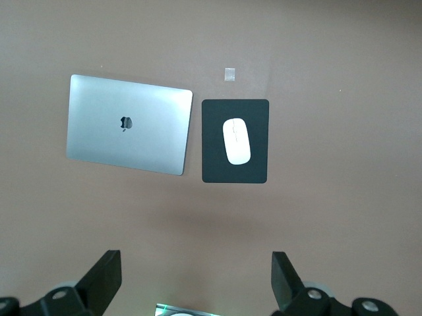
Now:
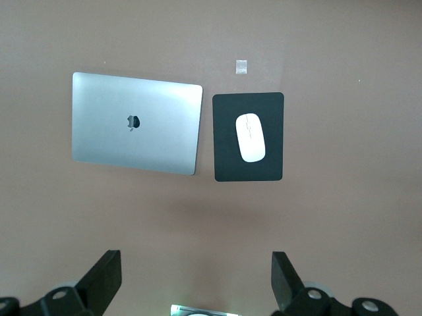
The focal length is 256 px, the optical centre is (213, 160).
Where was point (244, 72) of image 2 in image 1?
[233, 79]
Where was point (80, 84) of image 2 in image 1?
[77, 86]
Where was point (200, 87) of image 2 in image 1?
[191, 92]
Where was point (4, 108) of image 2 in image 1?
[4, 107]
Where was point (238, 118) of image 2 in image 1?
[225, 122]
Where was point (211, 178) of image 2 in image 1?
[198, 179]
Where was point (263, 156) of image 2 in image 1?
[248, 159]
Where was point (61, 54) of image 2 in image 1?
[61, 58]
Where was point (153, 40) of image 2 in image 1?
[147, 47]
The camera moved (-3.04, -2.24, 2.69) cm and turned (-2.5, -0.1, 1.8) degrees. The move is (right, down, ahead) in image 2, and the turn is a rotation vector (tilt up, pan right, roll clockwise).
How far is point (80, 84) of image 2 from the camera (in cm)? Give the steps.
Same point in image 1: (77, 86)
Lens distortion: small
Corrected for the turn = (77, 86) rotated by (2.5, 0.1, -1.8) degrees = (73, 78)
Disparity in x = 73 - 80 = -7 px, too small to triangulate
Estimated depth ≈ 58.7 cm
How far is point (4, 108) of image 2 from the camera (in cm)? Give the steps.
Same point in image 1: (4, 107)
Lens distortion: small
Corrected for the turn = (4, 107) rotated by (2.5, 0.1, -1.8) degrees = (1, 102)
Disparity in y = 102 - 108 = -6 px, too small to triangulate
Estimated depth ≈ 61.9 cm
